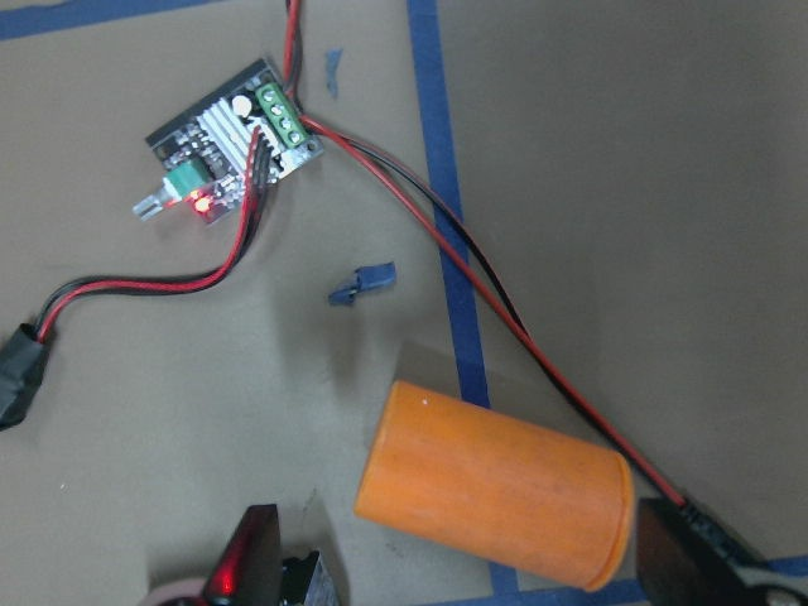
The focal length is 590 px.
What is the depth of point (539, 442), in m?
0.187
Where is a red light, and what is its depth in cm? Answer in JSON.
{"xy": [203, 202], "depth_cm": 20.6}
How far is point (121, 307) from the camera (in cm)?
21.5
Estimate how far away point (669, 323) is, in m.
0.210
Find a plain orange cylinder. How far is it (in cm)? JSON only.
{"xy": [493, 485], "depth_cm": 17.9}
